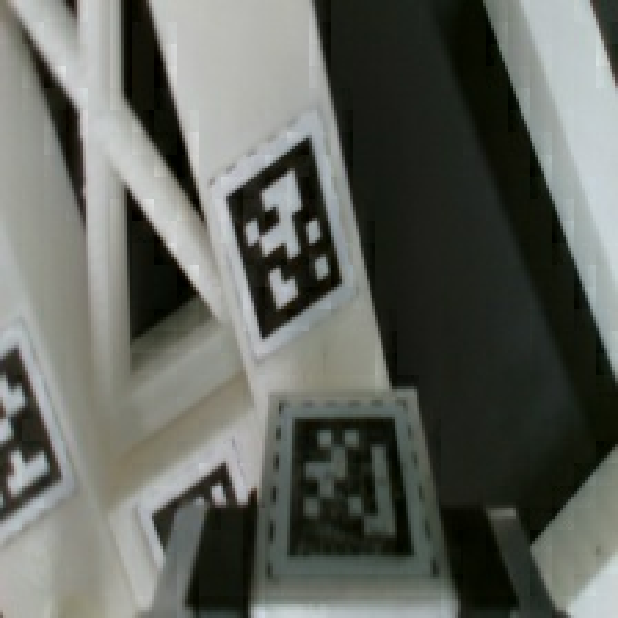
1. Find the depth of the surface at x=497, y=335.
20.7 cm
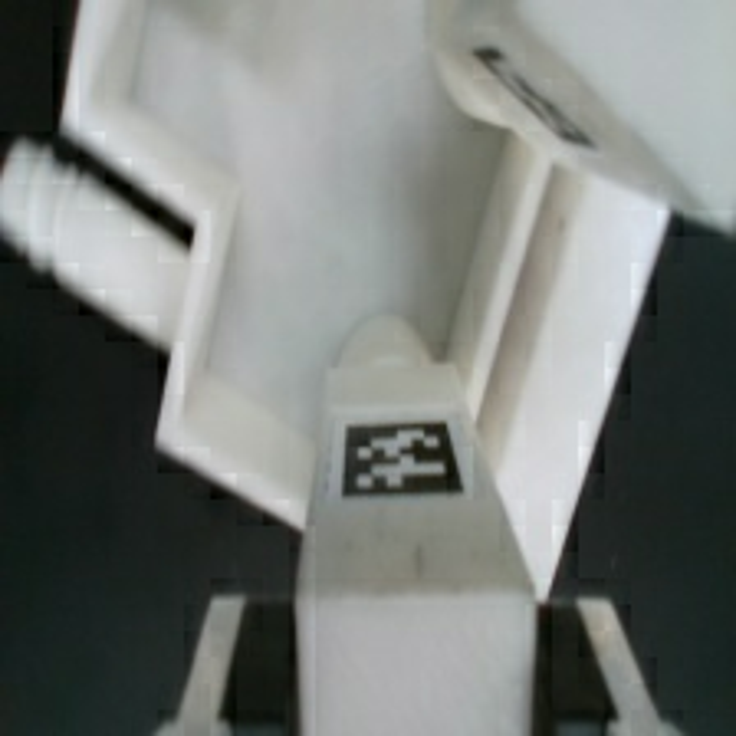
2. Find the depth of the surface at x=271, y=560.
16.2 cm
